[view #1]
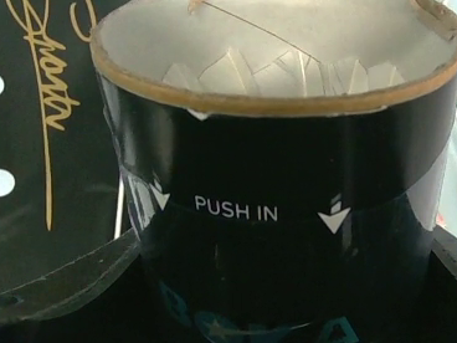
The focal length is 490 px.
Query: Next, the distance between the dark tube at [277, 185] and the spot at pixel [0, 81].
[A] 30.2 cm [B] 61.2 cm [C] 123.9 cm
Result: A
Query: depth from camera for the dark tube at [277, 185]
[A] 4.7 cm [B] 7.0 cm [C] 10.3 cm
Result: B
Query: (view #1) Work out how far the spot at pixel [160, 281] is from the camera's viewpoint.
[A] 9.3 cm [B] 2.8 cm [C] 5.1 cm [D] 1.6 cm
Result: A
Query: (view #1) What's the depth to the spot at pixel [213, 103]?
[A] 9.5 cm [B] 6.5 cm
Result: B
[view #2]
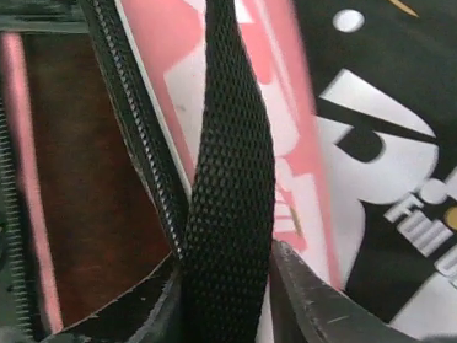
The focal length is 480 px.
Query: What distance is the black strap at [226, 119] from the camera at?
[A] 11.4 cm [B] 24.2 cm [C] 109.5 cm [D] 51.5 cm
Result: A
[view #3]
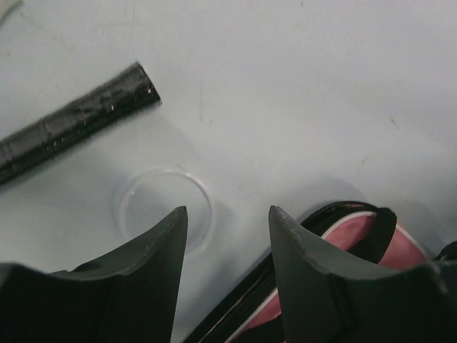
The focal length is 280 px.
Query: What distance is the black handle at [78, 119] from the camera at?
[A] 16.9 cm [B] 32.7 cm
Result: A
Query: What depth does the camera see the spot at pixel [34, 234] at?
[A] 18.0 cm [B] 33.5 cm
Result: A
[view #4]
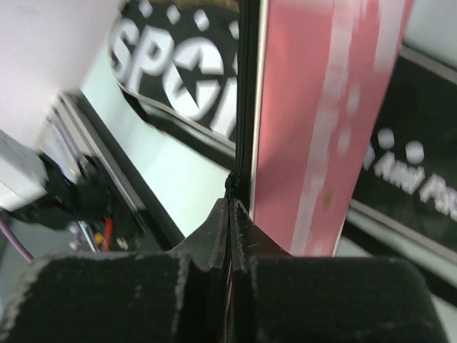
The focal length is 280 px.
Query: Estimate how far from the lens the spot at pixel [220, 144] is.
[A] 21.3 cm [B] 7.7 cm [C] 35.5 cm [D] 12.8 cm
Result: C
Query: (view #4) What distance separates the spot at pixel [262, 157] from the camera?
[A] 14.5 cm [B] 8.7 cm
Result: A
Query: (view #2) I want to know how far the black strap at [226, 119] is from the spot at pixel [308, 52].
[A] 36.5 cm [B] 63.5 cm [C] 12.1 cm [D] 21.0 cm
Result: D
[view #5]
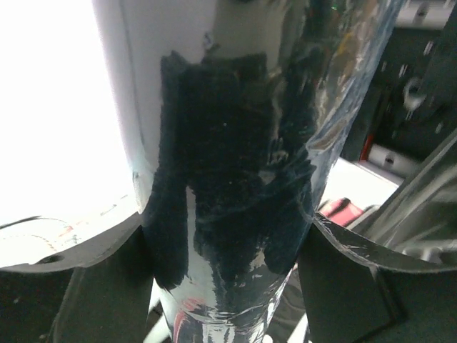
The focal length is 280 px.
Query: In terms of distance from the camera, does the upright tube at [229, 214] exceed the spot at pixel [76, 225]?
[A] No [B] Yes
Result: A
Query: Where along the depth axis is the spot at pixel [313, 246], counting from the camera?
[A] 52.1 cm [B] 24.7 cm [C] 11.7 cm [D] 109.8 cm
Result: C
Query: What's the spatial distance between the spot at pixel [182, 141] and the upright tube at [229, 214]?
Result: 2.5 cm
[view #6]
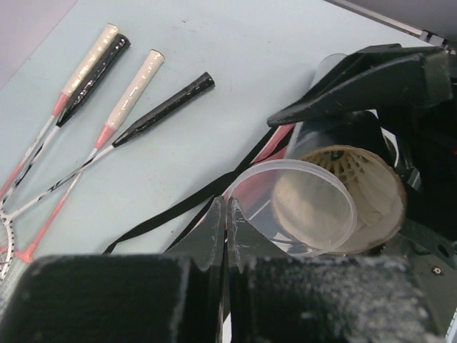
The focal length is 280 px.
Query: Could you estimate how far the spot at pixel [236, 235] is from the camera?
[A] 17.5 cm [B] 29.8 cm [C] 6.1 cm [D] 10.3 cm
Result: D
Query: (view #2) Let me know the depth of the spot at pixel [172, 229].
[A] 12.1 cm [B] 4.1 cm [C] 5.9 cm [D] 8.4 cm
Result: A
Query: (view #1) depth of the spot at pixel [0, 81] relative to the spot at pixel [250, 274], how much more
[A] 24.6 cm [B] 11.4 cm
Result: A
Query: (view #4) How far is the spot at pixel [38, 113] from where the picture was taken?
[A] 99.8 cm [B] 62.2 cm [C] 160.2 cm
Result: B
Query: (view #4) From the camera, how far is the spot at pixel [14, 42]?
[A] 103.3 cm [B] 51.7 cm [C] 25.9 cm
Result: B
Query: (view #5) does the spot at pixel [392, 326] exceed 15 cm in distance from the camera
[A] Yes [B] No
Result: B
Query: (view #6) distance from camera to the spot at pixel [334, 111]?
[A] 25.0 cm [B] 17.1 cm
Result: B
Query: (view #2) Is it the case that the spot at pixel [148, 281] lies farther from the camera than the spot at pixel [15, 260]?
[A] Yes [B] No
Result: B
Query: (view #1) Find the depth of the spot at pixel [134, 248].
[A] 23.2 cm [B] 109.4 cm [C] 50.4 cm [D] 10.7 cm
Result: D
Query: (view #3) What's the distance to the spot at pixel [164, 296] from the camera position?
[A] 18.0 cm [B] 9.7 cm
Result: B
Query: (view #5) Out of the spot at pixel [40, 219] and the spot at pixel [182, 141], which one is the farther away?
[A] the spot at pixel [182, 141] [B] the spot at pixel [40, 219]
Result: B
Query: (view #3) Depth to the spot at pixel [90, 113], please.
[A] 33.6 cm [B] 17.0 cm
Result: B
